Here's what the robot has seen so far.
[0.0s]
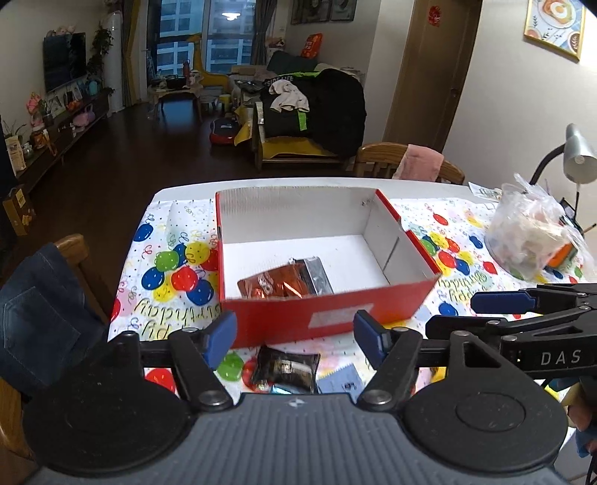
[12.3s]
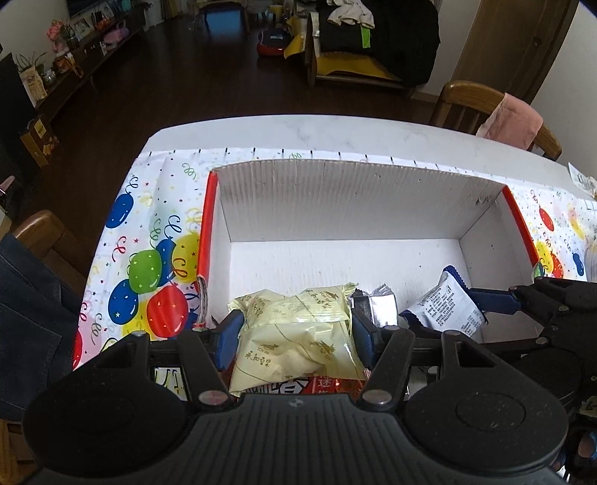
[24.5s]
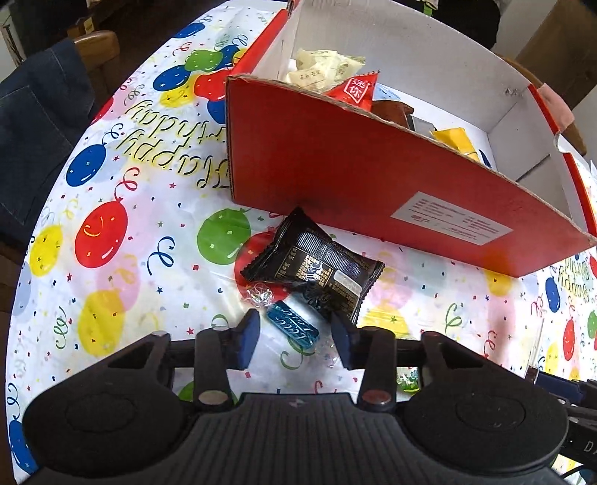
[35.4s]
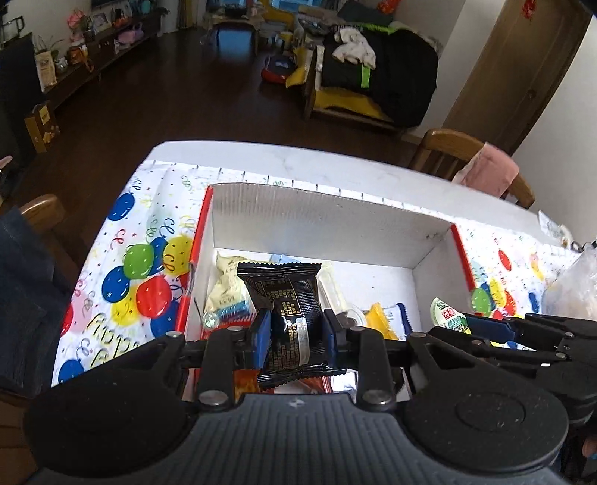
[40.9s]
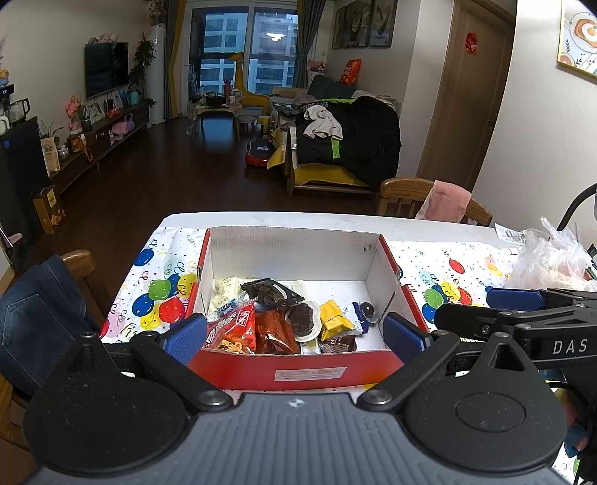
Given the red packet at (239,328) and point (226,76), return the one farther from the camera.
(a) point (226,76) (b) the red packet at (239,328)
(a)
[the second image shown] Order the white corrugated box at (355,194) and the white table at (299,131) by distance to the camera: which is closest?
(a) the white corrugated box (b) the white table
(a)
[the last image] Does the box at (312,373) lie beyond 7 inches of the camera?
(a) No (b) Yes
(b)
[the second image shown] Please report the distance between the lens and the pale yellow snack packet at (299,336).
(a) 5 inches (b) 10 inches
(a)
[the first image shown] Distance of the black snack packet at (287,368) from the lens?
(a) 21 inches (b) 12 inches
(b)
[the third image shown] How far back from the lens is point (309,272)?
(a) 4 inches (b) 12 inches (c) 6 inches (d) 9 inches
(c)
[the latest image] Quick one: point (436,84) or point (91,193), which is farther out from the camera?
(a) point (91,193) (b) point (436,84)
(a)
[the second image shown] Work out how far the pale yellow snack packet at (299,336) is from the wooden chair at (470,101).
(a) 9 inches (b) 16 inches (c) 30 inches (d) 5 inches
(c)
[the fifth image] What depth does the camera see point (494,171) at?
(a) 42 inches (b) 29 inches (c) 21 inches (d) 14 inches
(a)
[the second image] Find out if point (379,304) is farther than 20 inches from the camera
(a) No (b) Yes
(a)
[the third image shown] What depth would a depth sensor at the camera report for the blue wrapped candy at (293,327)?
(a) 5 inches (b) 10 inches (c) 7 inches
(c)
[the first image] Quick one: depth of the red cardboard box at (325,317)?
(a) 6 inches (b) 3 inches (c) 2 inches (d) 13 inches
(d)
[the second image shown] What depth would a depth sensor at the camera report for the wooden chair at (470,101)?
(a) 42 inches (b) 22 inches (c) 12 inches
(b)
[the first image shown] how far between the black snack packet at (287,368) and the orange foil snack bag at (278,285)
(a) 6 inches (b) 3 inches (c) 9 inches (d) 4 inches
(d)
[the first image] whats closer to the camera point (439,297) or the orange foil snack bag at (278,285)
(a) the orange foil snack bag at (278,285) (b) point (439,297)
(a)
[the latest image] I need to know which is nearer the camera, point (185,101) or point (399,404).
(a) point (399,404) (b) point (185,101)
(a)
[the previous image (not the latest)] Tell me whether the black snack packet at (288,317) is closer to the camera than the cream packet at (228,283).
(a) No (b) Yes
(b)
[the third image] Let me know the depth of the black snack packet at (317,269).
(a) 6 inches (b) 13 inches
(a)
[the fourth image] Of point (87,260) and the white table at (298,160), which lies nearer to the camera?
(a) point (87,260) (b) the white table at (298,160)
(a)
